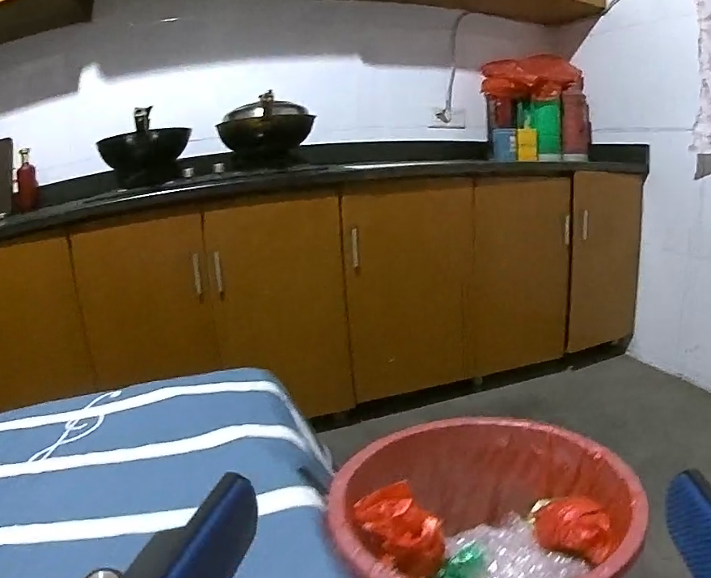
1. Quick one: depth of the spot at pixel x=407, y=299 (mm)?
Looks like 1470 mm.
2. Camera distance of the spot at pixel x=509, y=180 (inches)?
The camera is 58.3 in from the spot at pixel x=509, y=180.
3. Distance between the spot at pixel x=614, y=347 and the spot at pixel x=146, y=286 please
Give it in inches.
Close to 68.1 in.
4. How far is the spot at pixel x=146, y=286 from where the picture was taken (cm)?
Depth: 124.3 cm.
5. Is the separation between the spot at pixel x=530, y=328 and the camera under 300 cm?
yes
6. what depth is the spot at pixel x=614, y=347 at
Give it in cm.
The spot at pixel x=614, y=347 sits about 182.2 cm away.
